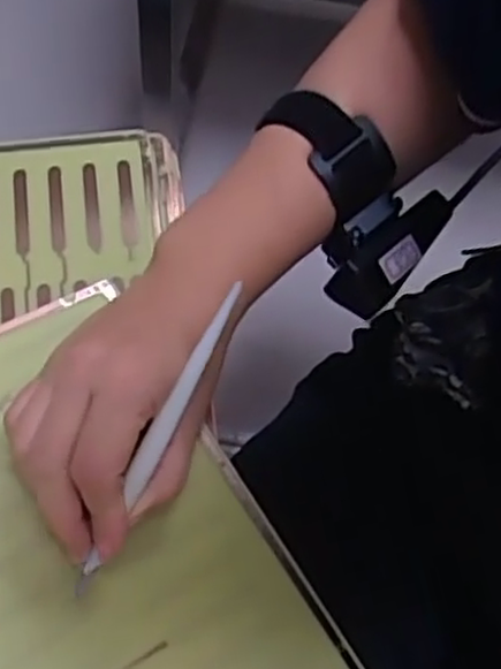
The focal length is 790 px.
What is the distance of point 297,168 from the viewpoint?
387 mm

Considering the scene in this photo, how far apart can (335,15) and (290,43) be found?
0.191ft

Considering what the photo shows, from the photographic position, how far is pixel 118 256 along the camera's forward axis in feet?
1.387

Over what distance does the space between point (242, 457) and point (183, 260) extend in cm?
18.9

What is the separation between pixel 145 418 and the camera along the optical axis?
1.037 feet

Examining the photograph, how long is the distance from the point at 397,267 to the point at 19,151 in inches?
8.45

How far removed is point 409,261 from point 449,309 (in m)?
0.053

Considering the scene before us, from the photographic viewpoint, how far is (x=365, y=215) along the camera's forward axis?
1.346 ft

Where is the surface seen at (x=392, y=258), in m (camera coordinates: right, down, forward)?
(0.068, -0.036, 0.408)

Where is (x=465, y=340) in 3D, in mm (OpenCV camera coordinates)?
(111, 5, 431)

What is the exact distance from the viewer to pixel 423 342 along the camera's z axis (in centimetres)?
43.6

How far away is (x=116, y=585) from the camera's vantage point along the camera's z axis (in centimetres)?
33.7

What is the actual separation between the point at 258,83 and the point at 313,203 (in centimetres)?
66.1

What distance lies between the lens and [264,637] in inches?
13.64

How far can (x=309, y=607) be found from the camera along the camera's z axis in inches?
14.11

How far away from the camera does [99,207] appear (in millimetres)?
435

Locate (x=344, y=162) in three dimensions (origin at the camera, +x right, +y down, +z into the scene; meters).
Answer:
(0.043, -0.078, 0.388)
